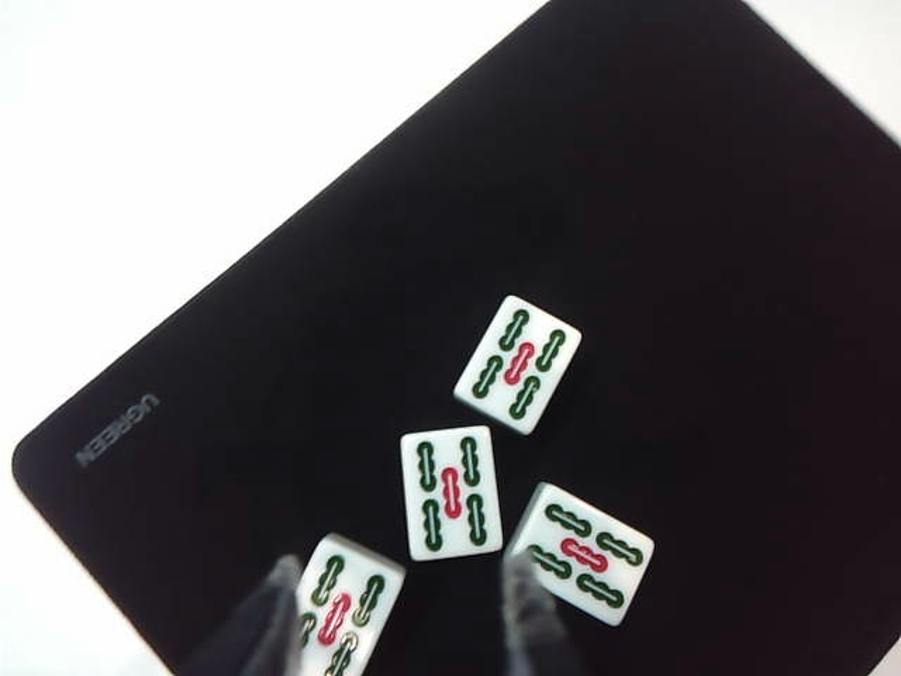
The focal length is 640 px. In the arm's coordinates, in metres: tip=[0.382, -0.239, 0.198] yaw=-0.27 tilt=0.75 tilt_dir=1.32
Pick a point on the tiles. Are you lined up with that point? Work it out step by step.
Tiles: at (452, 493)
Spot straight below the gripper: (442, 540)
Offset right in the picture ~ 0.003 m
Offset up in the picture ~ 0.016 m
Picture right, in the arm's axes = (cos(yaw), sin(yaw)) = (cos(-0.27), sin(-0.27)) = (0.964, -0.267)
Picture up, in the arm's axes = (-sin(yaw), cos(yaw)) = (0.267, 0.964)
Move = offset right * picture right + offset up * picture up = 0.003 * (0.964, -0.267) + 0.016 * (0.267, 0.964) = (0.007, 0.015) m
Goal = tip + move = (0.382, -0.239) + (0.007, 0.015) = (0.389, -0.224) m
Length of the move = sqrt(0.007**2 + 0.015**2) = 0.017 m
Lined up (within 0.02 m)? 0.017 < 0.02, so yes
